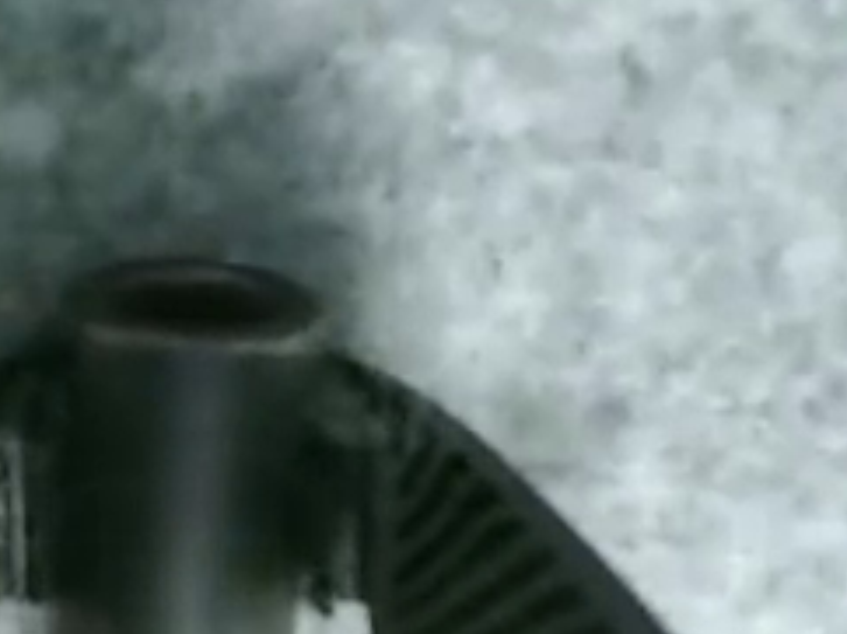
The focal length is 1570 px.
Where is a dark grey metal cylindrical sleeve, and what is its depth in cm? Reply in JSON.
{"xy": [194, 359], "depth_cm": 10.0}
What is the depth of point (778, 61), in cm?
11.9
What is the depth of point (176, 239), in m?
0.117
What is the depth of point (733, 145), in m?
0.119
